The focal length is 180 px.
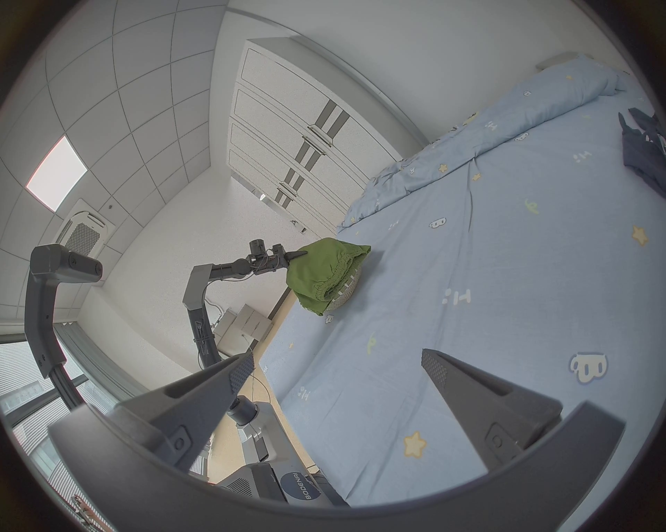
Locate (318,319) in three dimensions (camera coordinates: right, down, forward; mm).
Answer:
(-52, 193, 641)

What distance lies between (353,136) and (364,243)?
2.926 ft

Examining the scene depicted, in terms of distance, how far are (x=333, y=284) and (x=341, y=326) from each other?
0.122m

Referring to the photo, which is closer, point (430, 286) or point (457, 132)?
point (430, 286)

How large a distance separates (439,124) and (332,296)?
5.372 ft

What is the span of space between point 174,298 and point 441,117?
13.995 ft

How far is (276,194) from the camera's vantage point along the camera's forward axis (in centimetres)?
206.2

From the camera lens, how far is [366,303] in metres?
0.472

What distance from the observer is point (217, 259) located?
2896 millimetres

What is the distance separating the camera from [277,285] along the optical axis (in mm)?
3322

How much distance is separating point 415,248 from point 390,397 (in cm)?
35.7

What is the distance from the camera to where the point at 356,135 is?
1085 mm

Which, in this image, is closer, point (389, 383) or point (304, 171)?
point (389, 383)

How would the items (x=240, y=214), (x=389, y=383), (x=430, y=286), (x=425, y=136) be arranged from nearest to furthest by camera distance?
(x=389, y=383) → (x=430, y=286) → (x=425, y=136) → (x=240, y=214)

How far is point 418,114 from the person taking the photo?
1114 mm

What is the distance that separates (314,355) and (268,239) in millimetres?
3213

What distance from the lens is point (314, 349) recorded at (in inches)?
20.83

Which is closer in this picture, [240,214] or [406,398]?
[406,398]

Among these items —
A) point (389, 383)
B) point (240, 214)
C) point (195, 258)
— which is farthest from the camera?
point (240, 214)

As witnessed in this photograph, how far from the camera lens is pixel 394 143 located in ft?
3.472

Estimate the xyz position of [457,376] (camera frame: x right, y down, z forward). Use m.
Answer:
(0.054, 0.047, 0.060)

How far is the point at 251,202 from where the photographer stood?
10.898 ft

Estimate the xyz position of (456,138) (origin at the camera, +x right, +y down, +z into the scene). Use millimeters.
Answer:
(479, -492, 511)
